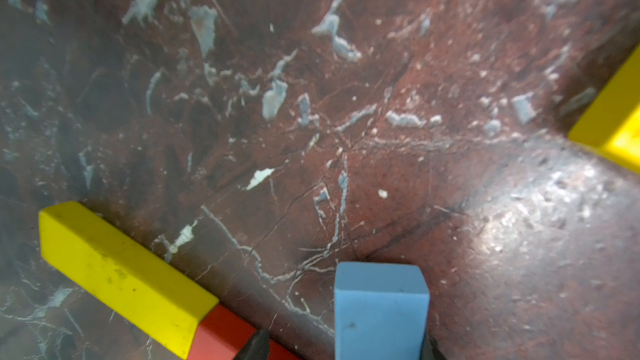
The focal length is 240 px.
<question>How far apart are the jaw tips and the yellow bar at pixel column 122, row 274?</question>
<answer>About 10.0 cm</answer>
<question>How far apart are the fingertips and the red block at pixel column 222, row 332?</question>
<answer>About 5.4 cm</answer>
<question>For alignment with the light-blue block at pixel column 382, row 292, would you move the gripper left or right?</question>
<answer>Right</answer>
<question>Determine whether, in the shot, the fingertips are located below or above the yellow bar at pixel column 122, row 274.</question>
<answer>Below</answer>
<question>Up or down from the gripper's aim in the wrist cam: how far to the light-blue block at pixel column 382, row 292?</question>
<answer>Up by 3.3 cm</answer>
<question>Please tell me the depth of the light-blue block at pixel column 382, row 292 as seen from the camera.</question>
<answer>About 7.3 cm</answer>
